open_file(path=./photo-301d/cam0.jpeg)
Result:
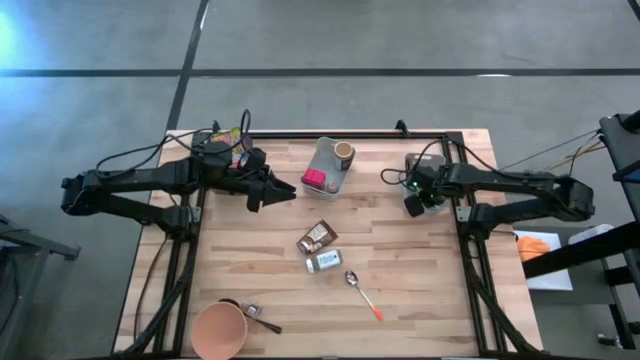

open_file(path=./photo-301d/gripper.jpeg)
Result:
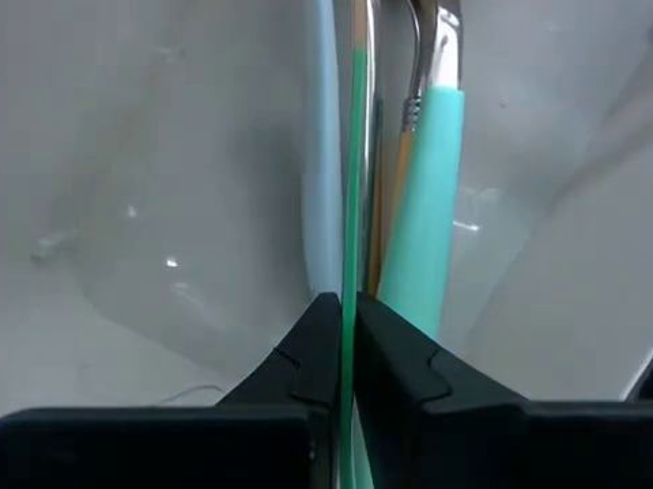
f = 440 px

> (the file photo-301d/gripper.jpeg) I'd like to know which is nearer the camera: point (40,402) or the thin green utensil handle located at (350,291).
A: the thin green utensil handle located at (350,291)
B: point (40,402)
A
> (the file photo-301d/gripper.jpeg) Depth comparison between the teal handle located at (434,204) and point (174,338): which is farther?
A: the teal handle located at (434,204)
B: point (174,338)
B
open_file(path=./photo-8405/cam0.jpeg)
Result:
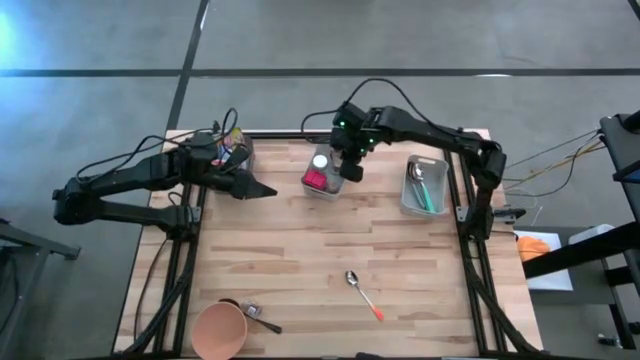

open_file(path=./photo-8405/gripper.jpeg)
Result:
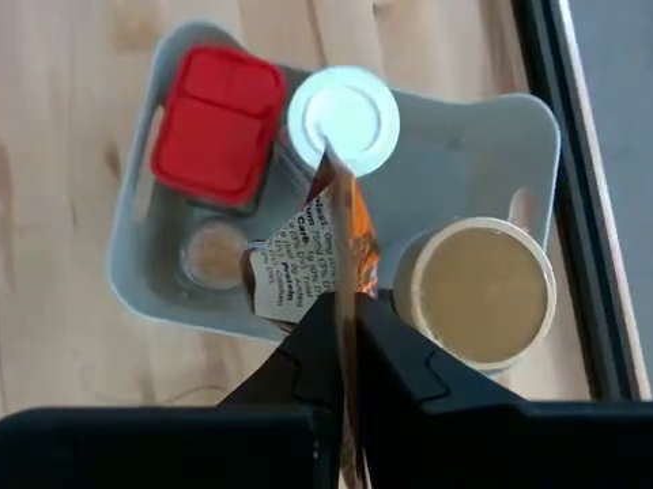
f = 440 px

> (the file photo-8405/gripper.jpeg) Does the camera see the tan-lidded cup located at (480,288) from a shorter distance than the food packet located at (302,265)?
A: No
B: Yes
A
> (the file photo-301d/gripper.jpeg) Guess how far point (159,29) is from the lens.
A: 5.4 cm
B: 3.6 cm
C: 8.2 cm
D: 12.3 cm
D
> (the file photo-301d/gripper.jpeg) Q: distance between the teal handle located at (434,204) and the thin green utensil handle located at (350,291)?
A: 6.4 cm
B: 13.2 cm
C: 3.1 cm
C
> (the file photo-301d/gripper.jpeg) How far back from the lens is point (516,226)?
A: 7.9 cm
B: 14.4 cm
B
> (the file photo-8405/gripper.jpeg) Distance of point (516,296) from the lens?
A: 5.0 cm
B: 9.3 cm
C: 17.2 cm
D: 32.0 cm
C
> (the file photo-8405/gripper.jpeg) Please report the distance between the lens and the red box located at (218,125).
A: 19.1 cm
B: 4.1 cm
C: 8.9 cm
A
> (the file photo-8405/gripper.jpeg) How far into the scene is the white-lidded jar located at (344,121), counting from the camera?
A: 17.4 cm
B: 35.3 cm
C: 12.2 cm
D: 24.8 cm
A
